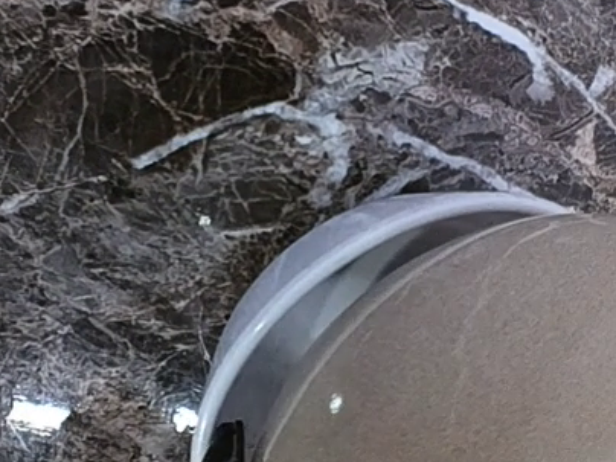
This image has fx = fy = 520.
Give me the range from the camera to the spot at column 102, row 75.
117 mm or so.
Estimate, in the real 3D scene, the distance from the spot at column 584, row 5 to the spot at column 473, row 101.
It comes to 57 mm.
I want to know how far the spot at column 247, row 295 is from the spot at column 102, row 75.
Roughly 69 mm.
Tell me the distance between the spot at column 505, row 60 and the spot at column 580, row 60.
About 32 mm, straight-line.
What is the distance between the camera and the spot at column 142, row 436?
The camera is 147 mm from the spot at column 142, row 436.
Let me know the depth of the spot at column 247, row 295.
About 141 mm from the camera.
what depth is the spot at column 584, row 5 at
Maybe 146 mm.
